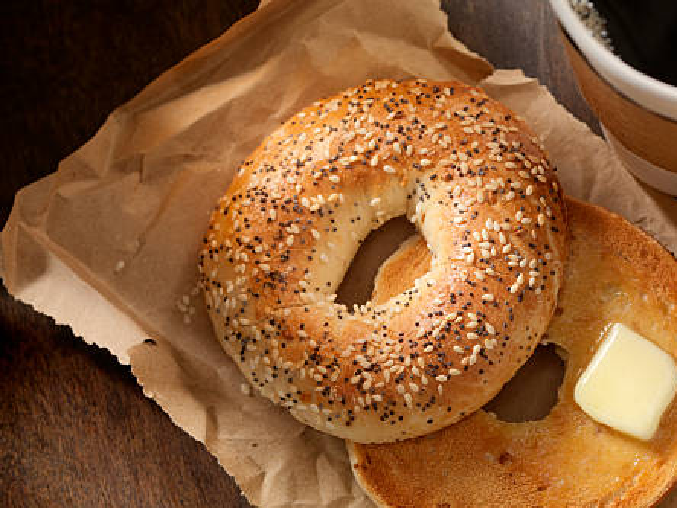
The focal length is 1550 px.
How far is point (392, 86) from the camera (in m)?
0.438
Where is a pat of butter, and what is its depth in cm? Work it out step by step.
Pixel: (628, 383)
Edge pixels: (625, 327), (628, 434)
Span in the image = sqrt((628 - 625)^2 + (434 - 327)^2) = 107 px
Physical span: about 2.9 cm
Depth = focal length * physical span / span in the image = 1550 * 2.9 / 107 = 42.0 cm
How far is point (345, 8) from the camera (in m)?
0.444
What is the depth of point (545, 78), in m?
0.452
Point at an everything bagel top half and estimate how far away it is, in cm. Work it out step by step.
Pixel: (325, 229)
Edge pixels: (252, 382), (526, 125)
Span in the image = sqrt((526 - 252)^2 + (382 - 125)^2) = 376 px
Physical span: about 10.3 cm
Depth = focal length * physical span / span in the image = 1550 * 10.3 / 376 = 42.5 cm
